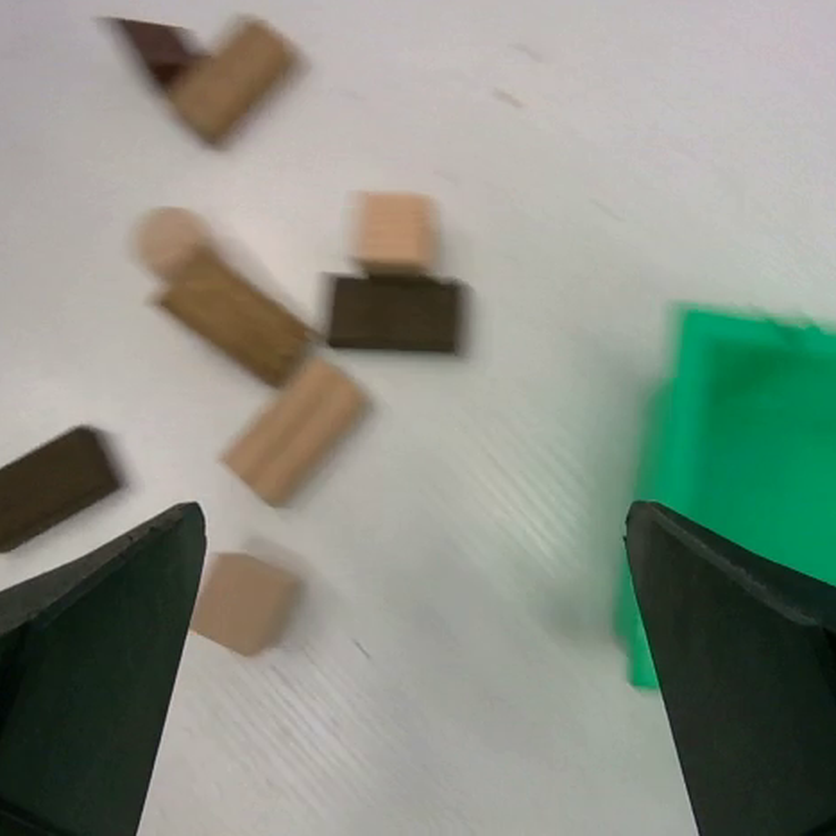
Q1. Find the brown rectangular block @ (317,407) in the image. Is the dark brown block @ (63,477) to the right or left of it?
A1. Left.

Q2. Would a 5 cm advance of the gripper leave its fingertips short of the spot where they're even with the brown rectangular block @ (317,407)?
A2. Yes.

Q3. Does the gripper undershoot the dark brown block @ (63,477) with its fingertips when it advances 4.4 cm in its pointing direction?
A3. Yes.

